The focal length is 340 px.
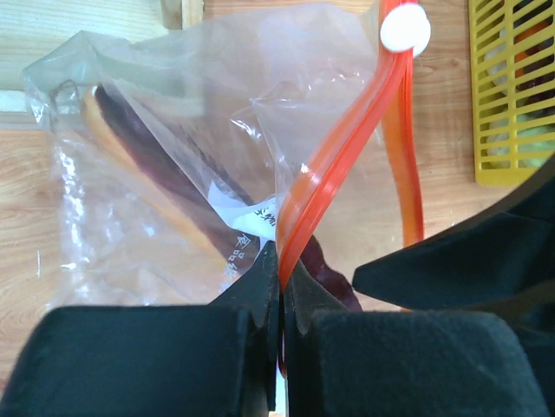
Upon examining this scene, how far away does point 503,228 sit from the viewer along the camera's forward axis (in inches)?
5.26

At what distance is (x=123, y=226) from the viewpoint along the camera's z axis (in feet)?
1.00

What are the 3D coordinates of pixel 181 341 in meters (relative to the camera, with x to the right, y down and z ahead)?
(-0.010, 0.012, 0.032)

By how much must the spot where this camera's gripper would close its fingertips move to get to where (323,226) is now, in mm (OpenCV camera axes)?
(42, -3, 204)

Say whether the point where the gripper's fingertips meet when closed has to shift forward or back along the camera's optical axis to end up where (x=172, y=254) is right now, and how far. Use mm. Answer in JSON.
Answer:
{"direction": "forward", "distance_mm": 169}

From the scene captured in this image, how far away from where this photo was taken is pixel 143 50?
1.003 ft

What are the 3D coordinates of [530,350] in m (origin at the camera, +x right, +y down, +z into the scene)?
(0.061, 0.034, 0.082)

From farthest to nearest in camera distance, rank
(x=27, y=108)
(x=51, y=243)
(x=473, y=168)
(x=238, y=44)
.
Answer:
(x=473, y=168), (x=238, y=44), (x=51, y=243), (x=27, y=108)

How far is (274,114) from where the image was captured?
0.34m

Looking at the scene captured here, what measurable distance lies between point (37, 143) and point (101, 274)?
12.6 centimetres

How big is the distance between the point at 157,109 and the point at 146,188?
0.237ft

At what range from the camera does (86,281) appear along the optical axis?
11.69 inches

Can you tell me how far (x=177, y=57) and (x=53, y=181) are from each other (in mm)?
157

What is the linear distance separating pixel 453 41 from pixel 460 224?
0.34 meters

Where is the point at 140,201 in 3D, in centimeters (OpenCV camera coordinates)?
(-13.1, -0.9, 31.0)

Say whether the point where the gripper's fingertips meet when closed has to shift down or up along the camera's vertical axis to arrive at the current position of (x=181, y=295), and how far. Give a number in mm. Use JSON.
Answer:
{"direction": "down", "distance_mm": 62}

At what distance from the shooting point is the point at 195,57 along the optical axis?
1.055 ft

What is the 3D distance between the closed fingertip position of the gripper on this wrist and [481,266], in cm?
8.6

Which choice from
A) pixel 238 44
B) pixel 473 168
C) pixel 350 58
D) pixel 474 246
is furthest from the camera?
pixel 473 168

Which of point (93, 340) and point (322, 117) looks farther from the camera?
point (322, 117)

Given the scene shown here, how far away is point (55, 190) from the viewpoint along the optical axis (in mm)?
291

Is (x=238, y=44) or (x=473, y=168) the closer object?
(x=238, y=44)

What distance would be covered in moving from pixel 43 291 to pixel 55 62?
196mm

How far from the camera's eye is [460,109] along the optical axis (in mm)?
396

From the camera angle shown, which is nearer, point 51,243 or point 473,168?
point 51,243

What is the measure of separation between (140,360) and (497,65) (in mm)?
435

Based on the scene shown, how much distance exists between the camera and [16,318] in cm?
28.4
